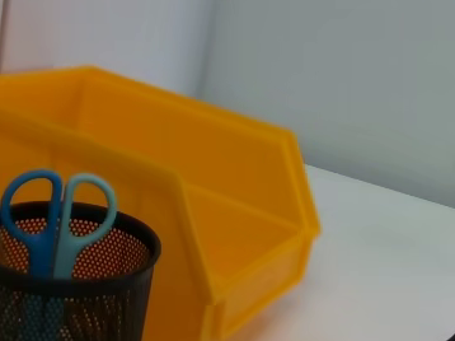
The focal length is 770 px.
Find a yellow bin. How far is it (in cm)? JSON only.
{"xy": [214, 177], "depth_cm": 55.0}
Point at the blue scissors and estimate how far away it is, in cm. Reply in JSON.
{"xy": [56, 248], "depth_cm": 36.8}
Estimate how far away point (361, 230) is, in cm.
70.7
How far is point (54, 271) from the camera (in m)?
0.369
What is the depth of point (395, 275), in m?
0.628
